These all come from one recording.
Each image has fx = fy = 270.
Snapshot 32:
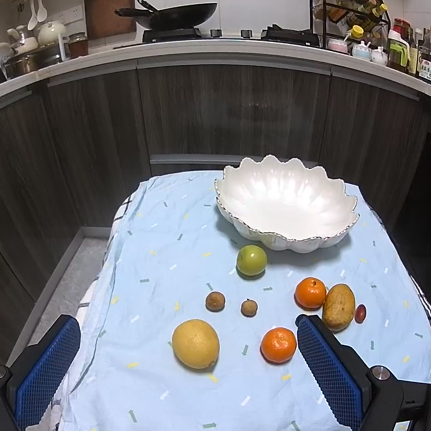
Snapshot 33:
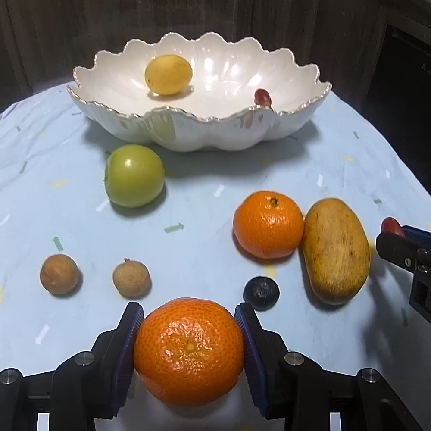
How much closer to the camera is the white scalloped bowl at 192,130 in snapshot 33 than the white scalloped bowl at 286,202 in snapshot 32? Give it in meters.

0.364

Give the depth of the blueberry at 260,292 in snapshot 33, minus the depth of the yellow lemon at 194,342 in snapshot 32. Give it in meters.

-0.131

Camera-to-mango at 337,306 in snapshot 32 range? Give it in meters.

0.318

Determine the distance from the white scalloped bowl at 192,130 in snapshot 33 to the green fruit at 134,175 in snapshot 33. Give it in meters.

0.053

